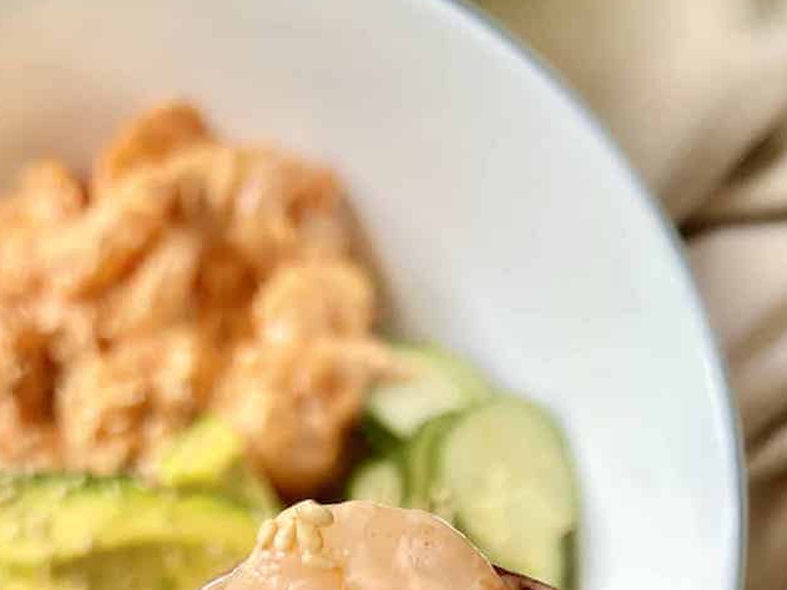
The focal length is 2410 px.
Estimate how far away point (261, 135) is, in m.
0.418
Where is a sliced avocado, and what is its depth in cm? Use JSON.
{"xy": [62, 528], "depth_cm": 39.7}
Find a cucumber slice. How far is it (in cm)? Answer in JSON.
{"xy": [508, 485], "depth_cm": 40.9}
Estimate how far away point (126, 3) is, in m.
0.399
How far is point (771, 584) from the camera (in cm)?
42.2
